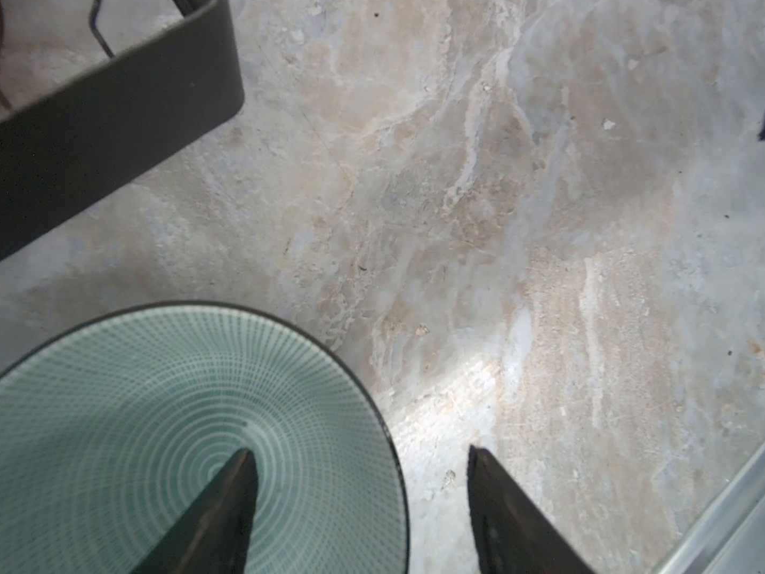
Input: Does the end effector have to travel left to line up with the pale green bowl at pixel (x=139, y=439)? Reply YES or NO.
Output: YES.
